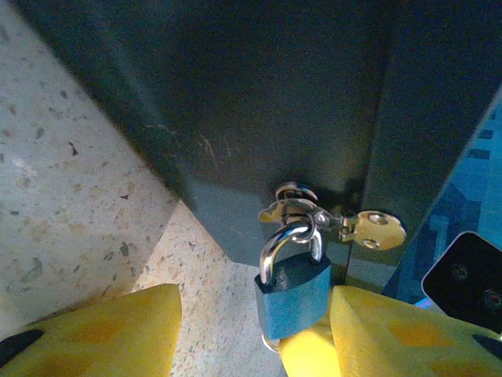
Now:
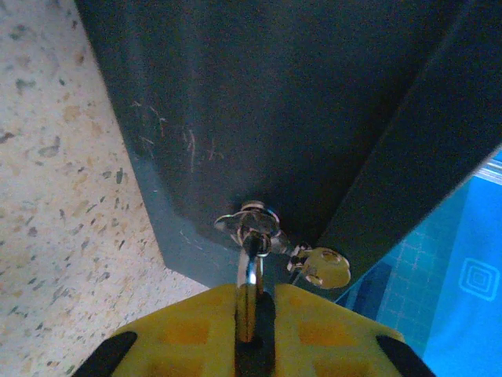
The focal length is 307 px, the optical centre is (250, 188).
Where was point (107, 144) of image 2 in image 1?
[96, 232]
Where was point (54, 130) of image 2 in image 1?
[29, 254]
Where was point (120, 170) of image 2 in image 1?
[122, 244]
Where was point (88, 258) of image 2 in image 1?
hidden
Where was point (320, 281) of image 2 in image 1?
moved
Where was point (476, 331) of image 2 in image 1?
out of view
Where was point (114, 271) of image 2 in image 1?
hidden
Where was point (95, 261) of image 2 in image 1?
hidden
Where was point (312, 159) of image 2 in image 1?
moved
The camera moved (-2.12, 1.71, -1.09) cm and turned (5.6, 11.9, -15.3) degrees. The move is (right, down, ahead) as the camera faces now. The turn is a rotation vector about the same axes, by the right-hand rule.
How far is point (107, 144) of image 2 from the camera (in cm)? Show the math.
In image 1: (96, 232)
Lens distortion: small
Corrected for the turn = (96, 232) rotated by (-5.6, -11.9, 15.3) degrees = (-9, 213)
Disparity in x = -9 - 107 = -116 px
Pixels from centre = -9 - 250 = -259 px
Depth = (focal length · move right - pixels from centre · move ahead) / disparity = (307 · (-2.12) - (-259) · (-1.09)) / (-116) = (-650.84 - 282.31) / (-116) = -933.15 / (-116) = 8.0 cm
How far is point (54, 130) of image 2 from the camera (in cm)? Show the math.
In image 1: (29, 254)
Lens distortion: small
Corrected for the turn = (29, 254) rotated by (-5.6, -11.9, 15.3) degrees = (-110, 218)
Disparity in x = -110 - 54 = -164 px
Pixels from centre = -110 - 250 = -360 px
Depth = (focal length · move right - pixels from centre · move ahead) / disparity = (307 · (-2.12) - (-360) · (-1.09)) / (-164) = (-650.84 - 392.4) / (-164) = -1043.24 / (-164) = 6.4 cm
